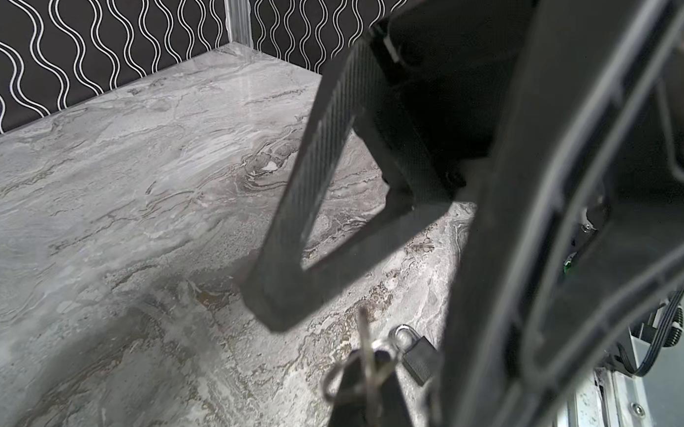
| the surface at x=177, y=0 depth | 63.3 cm |
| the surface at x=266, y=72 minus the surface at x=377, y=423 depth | 59.9 cm |
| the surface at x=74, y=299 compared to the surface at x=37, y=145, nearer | The surface at x=74, y=299 |
